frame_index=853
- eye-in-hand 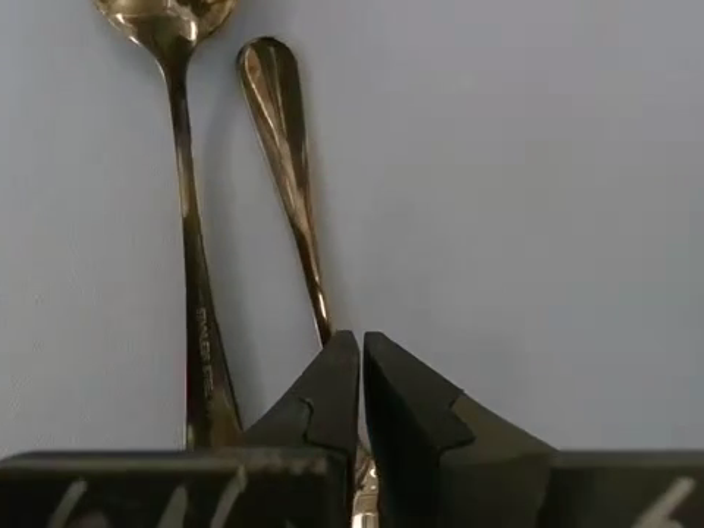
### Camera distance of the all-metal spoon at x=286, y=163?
Approximately 0.124 metres.

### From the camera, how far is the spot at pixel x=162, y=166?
It's 0.121 metres away.

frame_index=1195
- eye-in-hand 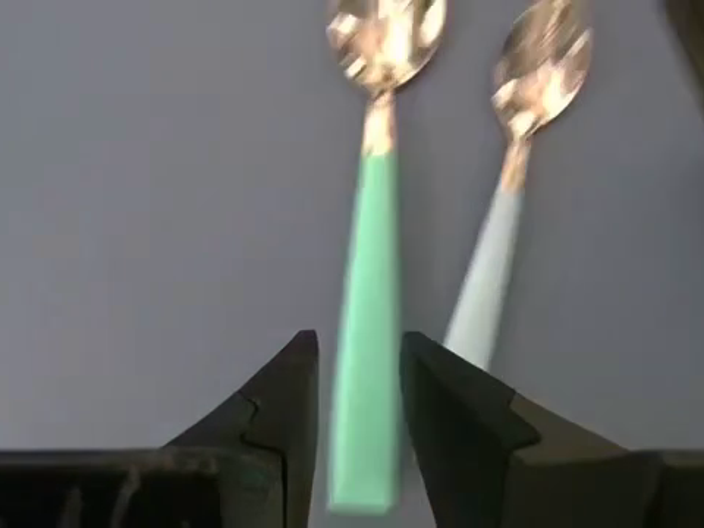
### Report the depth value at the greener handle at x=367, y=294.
It's about 0.151 metres away.

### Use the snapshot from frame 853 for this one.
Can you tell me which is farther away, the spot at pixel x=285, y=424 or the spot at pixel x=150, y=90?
Probably the spot at pixel x=150, y=90.

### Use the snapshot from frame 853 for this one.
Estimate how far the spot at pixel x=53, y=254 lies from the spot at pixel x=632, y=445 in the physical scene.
It's about 0.177 metres.

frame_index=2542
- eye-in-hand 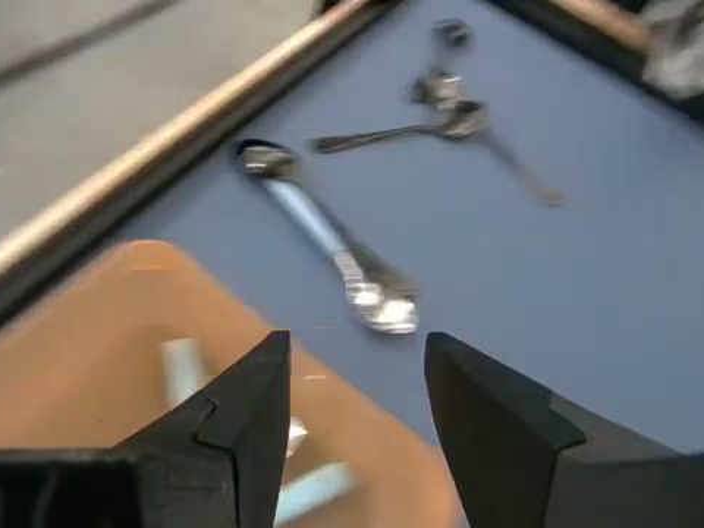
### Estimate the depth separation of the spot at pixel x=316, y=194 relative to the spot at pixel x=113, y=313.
Approximately 0.116 metres.

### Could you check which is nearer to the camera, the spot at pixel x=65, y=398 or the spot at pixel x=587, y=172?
The spot at pixel x=65, y=398 is closer.

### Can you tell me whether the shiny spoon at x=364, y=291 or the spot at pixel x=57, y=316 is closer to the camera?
The spot at pixel x=57, y=316 is closest.

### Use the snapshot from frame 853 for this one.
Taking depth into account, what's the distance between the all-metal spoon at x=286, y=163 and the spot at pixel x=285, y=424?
Around 0.078 metres.

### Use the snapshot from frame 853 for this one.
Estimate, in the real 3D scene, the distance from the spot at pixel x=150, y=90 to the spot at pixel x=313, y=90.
Around 0.043 metres.

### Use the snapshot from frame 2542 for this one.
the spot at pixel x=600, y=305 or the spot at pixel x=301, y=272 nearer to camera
Closer: the spot at pixel x=301, y=272

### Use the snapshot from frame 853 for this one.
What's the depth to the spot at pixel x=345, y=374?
About 0.080 metres.

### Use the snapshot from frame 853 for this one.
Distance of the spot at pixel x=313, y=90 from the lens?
It's roughly 0.130 metres from the lens.

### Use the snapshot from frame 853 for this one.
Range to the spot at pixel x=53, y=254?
Approximately 0.114 metres.

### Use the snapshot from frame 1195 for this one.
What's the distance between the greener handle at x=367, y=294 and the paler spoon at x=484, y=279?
approx 0.039 metres

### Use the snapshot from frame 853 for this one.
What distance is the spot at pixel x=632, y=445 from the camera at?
0.152 metres, roughly.

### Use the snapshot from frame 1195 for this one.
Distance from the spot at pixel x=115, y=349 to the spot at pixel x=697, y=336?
About 0.192 metres apart.

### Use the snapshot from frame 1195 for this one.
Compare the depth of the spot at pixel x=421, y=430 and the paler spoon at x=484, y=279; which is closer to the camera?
The spot at pixel x=421, y=430 is closer to the camera.

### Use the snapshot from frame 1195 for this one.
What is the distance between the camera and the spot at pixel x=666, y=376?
The depth is 0.159 metres.

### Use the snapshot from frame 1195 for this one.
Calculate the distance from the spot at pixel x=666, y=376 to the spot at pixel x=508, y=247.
My estimate is 0.065 metres.

